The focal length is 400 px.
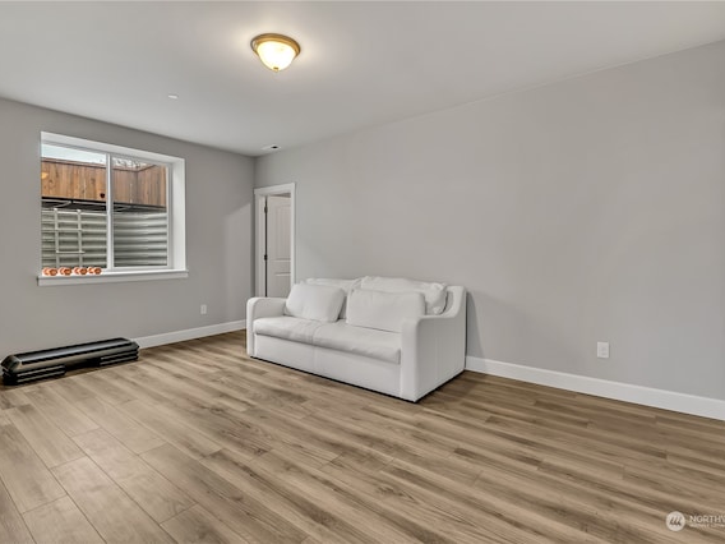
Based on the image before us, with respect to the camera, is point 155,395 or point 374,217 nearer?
point 155,395

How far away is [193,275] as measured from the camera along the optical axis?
510 cm

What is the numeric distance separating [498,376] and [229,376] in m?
2.45

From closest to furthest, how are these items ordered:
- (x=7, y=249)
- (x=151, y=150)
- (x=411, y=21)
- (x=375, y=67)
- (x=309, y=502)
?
(x=309, y=502)
(x=411, y=21)
(x=375, y=67)
(x=7, y=249)
(x=151, y=150)

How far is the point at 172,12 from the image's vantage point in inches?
88.9

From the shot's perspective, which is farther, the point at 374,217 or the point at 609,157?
the point at 374,217

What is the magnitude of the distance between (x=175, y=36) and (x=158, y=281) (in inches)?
119

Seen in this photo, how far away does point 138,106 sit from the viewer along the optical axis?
3.69 meters

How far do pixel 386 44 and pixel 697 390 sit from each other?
316 cm

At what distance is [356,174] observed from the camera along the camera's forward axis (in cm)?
458

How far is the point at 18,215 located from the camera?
11.9 ft

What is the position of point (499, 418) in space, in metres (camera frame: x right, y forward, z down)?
(0.93, 2.72, 0.99)

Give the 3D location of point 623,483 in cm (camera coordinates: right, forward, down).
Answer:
(127, 196, 103)

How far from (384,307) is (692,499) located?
2.33 meters

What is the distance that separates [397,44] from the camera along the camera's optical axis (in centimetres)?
264

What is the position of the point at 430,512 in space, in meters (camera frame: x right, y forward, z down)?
(0.29, 1.73, 1.04)

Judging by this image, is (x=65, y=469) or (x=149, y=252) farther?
(x=149, y=252)

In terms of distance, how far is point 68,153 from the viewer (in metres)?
4.17

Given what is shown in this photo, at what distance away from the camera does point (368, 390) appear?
129 inches

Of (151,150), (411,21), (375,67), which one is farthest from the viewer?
(151,150)

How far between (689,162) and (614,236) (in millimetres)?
649

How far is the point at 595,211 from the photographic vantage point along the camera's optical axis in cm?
313

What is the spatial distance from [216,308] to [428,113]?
3659 mm
